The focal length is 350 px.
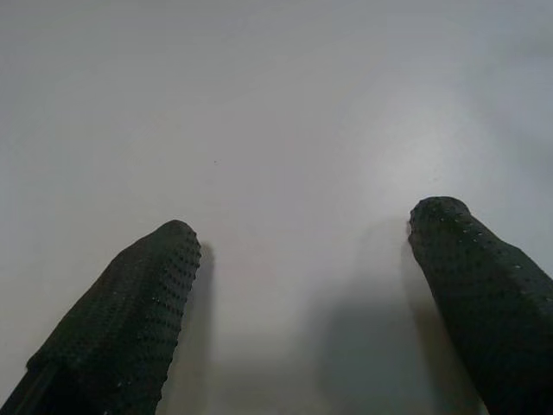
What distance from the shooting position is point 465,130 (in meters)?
0.127

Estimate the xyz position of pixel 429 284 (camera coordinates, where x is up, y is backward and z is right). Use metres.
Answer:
(-0.022, -0.098, 0.042)

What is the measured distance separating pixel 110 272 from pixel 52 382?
0.021m

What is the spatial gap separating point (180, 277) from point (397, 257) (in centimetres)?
6.2

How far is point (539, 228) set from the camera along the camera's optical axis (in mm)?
104

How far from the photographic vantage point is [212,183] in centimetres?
13.0

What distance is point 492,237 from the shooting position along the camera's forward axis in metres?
0.075

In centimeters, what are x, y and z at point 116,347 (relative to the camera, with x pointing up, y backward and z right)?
(-2.4, -6.1, -2.9)

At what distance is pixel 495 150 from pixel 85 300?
129 mm

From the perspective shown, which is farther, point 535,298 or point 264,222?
point 264,222

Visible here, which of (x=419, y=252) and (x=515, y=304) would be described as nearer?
(x=515, y=304)

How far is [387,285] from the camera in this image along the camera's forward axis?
0.100 meters

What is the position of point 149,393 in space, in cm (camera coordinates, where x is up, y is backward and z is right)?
(-3.6, -6.8, -2.5)

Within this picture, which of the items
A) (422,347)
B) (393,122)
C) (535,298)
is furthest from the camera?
(393,122)

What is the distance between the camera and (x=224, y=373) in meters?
0.093

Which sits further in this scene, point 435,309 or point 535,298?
point 435,309

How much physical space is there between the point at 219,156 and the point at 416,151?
73 mm

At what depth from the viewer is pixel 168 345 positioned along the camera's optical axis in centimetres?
7.3

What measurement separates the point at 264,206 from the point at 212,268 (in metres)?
0.027

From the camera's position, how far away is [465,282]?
0.075 metres

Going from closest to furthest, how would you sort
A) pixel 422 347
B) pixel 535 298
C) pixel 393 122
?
pixel 535 298 → pixel 422 347 → pixel 393 122

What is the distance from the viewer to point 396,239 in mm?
107

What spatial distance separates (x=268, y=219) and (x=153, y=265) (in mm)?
50
